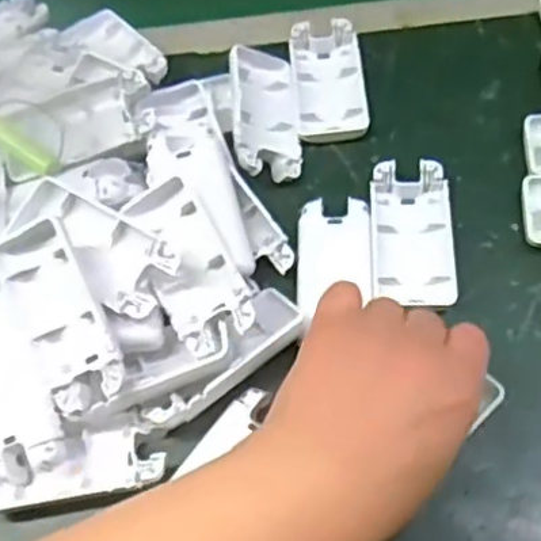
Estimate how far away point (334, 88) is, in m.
0.506
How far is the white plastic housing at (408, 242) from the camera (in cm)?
44.9
